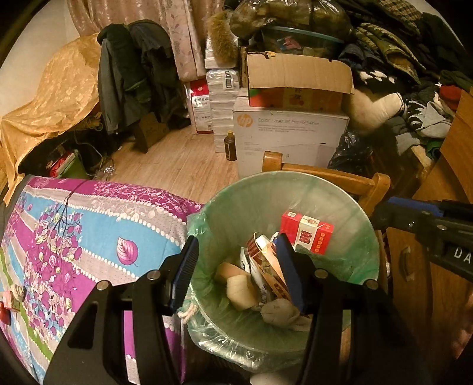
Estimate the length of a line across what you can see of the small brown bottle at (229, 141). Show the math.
Actual span ≈ 18.9 cm
Edge pixels: (228, 131), (231, 161)
Apparent span = √((231 - 228)² + (161 - 131)²) = 30 px
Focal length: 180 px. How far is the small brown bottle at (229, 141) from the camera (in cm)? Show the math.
Depth = focal length × actual span / apparent span = 180 × 18.9 / 30 = 113.4 cm
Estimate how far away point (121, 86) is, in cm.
75.7
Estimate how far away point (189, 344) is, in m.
0.183
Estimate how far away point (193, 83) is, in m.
1.082
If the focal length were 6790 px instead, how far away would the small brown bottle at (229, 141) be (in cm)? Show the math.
Depth = focal length × actual span / apparent span = 6790 × 18.9 / 30 = 4277.7 cm
